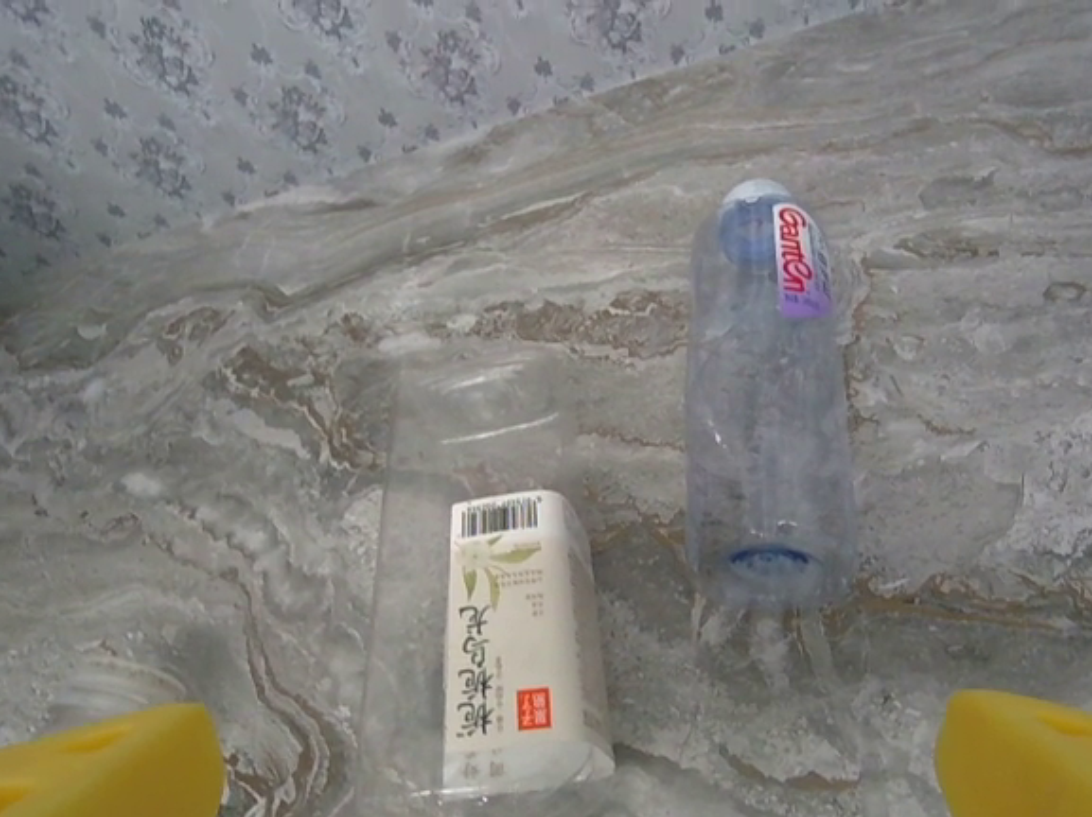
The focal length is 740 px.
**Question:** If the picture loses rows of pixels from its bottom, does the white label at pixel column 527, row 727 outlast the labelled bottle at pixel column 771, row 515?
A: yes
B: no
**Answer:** B

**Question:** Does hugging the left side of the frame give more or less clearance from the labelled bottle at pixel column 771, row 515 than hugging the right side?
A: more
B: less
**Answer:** A

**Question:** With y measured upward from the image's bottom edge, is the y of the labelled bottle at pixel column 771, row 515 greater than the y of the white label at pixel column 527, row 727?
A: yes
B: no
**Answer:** A

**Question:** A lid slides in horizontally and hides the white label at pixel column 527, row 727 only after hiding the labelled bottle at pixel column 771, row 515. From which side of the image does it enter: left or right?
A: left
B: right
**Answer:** B

